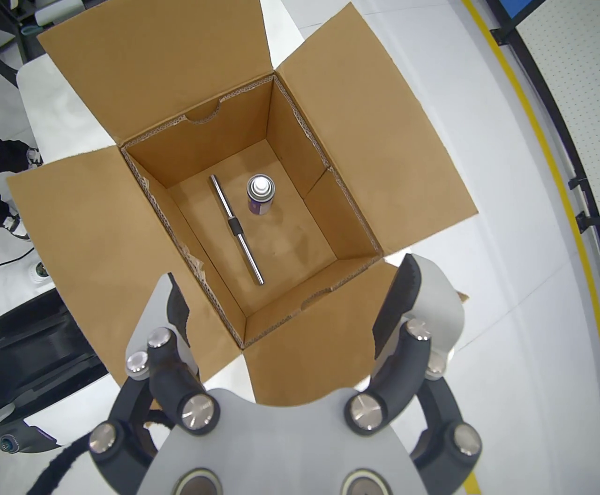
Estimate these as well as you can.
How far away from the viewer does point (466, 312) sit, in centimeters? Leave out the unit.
123.5
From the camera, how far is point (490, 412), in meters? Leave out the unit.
1.208
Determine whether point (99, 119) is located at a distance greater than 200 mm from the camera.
Yes
